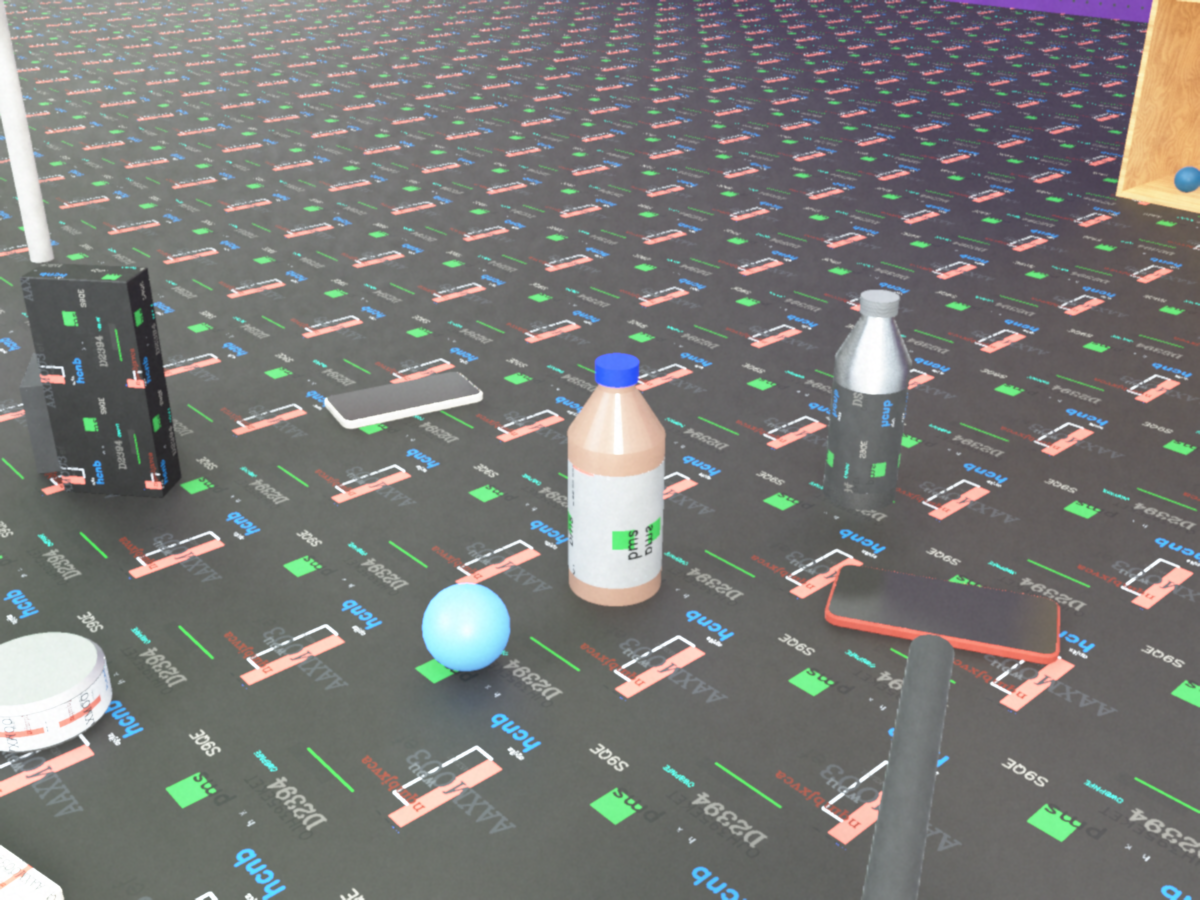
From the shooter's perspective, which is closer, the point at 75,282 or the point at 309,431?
the point at 75,282

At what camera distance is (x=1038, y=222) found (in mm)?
1807

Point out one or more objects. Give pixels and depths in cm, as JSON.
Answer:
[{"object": "phone", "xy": [946, 613], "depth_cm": 88.6}]

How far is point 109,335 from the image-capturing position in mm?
989

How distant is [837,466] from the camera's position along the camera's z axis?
103.3cm

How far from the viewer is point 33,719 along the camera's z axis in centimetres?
74.9

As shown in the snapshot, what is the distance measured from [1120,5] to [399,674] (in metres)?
3.70

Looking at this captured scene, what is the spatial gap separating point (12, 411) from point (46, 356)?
23.9 cm

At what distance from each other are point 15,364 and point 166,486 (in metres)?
0.38

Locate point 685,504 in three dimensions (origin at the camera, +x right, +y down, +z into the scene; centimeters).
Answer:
(7.1, 4.6, 104.5)

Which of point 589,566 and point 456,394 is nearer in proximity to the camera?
point 589,566

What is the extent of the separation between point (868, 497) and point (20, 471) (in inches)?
28.81

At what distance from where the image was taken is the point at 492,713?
797 millimetres

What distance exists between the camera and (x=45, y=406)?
106.6cm

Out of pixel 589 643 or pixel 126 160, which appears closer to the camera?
pixel 589 643

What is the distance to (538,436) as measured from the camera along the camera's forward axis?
1.16 meters

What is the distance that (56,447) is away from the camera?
1042 millimetres

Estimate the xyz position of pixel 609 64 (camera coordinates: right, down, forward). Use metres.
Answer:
(0.023, -0.930, 3.016)
